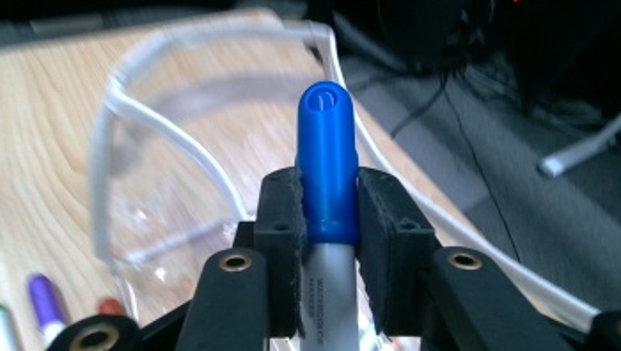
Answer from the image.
1. Along the viewing direction, how far away is the spot at pixel (259, 286)? Use a full sentence.
The spot at pixel (259, 286) lies at roughly 0.061 meters from the camera.
2. Which has the lower depth value, the spot at pixel (190, 277) or the spot at pixel (495, 172)? Use a full sentence.
Between the spot at pixel (190, 277) and the spot at pixel (495, 172), the one closer to the camera is the spot at pixel (190, 277).
3. Please tell me the depth of the spot at pixel (222, 142) as seen from the camera. Use a full sentence.
From the viewpoint of this photo, the spot at pixel (222, 142) is 0.438 meters away.
4. Give the depth of the spot at pixel (70, 87) relative to the camera. Use a full sentence.
The camera sees the spot at pixel (70, 87) at a depth of 0.437 meters.
5. If you stretched a string from the spot at pixel (190, 277) straight to the spot at pixel (259, 286), how long would it be? Use a full sentence.
Taking depth into account, the spot at pixel (190, 277) and the spot at pixel (259, 286) are 0.301 meters apart.
6. is the spot at pixel (554, 220) behind the spot at pixel (336, 75) depth-wise
(Y/N)
Y
7. Estimate the true distance between the spot at pixel (70, 87) and the spot at pixel (336, 75). Use a full sentence.
The distance from the spot at pixel (70, 87) to the spot at pixel (336, 75) is 0.363 meters.
